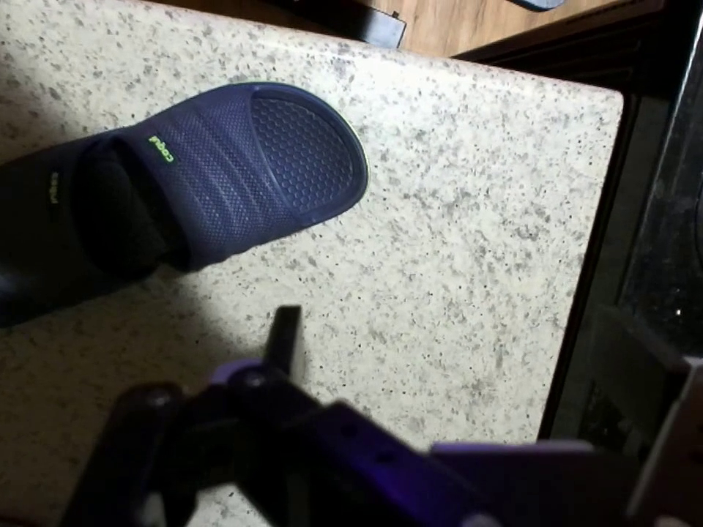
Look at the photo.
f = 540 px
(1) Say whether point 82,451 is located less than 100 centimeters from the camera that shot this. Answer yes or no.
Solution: Yes
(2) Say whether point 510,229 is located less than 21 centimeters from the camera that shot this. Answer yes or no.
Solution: No
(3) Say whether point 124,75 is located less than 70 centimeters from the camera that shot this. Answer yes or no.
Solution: Yes
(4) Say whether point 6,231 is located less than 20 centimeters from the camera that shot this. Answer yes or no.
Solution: No
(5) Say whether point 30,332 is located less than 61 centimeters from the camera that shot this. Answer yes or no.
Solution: Yes
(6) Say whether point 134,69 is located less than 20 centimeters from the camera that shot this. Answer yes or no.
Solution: No
